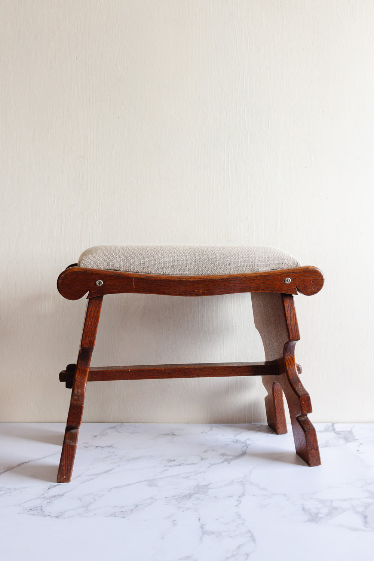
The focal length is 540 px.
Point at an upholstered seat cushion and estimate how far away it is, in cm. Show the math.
Location: (186, 258)
Edges: (79, 258), (296, 260)
Apparent span = √((296 − 79)² + (260 − 258)²) = 217 px
Real span ≈ 37.0 cm
Depth = focal length × real span / apparent span = 540 × 37.0 / 217 = 92.1 cm
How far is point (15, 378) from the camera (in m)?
1.19
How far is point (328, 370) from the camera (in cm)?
119.3
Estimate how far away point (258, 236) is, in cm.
118.9
